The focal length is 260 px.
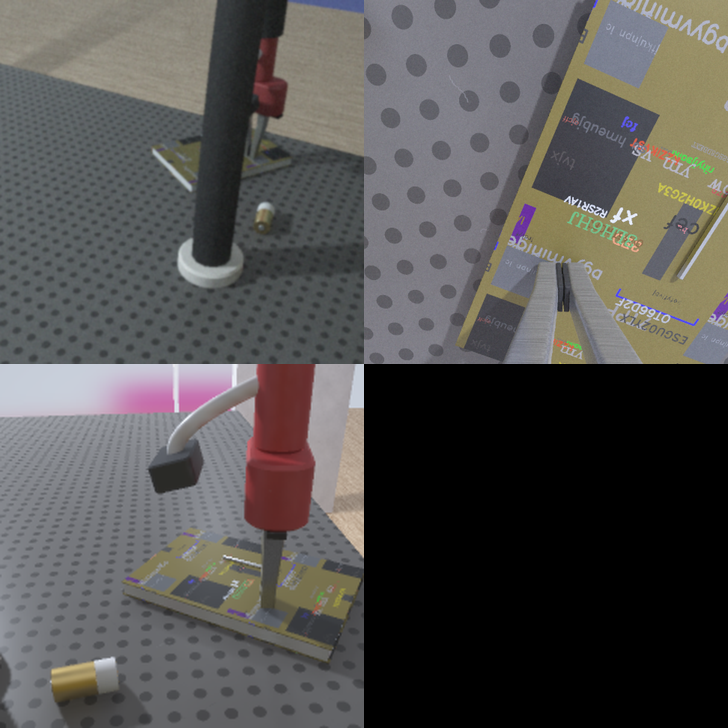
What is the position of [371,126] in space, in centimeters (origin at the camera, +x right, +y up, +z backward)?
(-9.4, 2.9, -13.9)

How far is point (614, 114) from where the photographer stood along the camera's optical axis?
12.3cm

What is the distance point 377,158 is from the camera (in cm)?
14.3

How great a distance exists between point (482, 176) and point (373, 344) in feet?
0.470

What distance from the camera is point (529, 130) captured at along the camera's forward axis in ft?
0.459

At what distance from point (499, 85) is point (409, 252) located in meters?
0.112

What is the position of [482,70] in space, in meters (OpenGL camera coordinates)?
(-0.032, 0.056, -0.133)

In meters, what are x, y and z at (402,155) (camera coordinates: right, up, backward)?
(-0.079, 0.015, -0.142)

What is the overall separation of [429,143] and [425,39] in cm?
5.0

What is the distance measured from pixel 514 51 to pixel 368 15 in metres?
0.072

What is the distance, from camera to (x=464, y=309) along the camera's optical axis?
166mm

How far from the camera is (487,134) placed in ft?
0.460

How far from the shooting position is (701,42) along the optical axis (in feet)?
0.382

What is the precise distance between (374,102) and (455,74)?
0.045 meters

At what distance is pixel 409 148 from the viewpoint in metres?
0.142

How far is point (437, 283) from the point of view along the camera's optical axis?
0.529ft

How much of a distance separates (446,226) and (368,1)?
4.66 inches

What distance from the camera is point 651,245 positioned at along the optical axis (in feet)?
0.454
